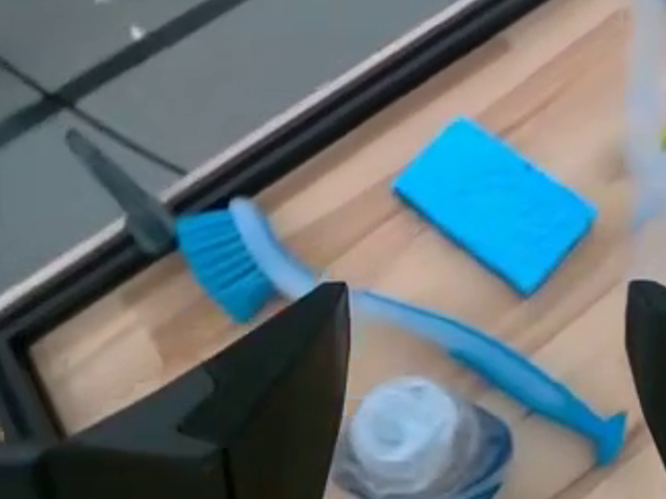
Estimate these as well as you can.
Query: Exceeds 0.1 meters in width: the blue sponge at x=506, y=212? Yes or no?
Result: no
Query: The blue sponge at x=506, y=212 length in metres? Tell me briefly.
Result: close to 0.103 meters
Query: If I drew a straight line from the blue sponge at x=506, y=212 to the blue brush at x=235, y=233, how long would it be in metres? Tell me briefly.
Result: Roughly 0.152 meters in a straight line.
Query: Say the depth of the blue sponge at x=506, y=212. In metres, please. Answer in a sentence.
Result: The camera is 0.377 meters from the blue sponge at x=506, y=212.
